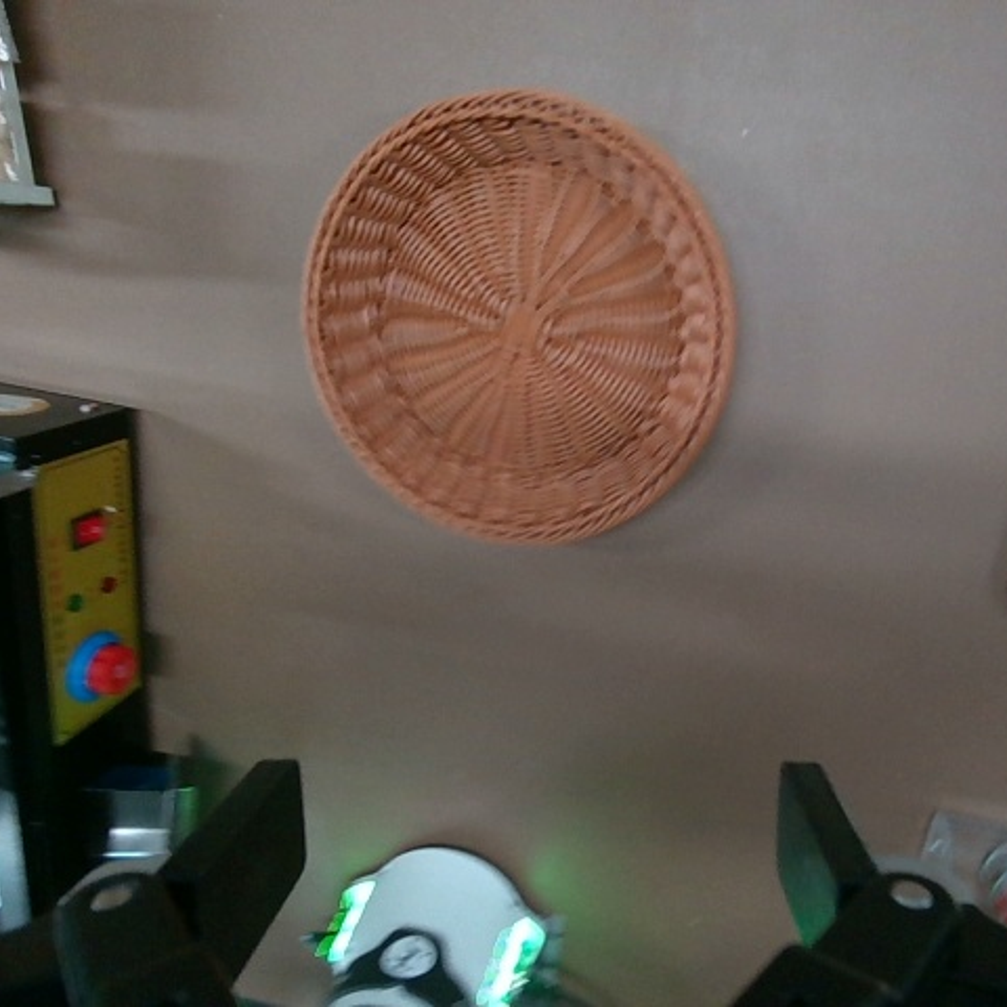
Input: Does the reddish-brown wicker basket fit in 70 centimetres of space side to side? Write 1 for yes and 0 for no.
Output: 1
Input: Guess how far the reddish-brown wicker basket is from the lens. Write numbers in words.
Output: fifty-seven centimetres
